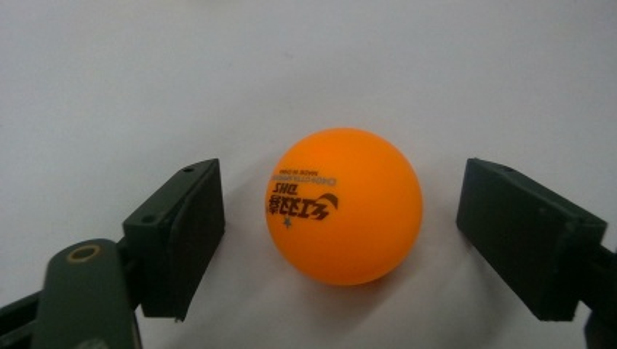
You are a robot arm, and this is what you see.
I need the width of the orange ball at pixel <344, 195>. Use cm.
About 3.6 centimeters across.
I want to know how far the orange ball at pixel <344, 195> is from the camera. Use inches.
That's 2.6 inches.
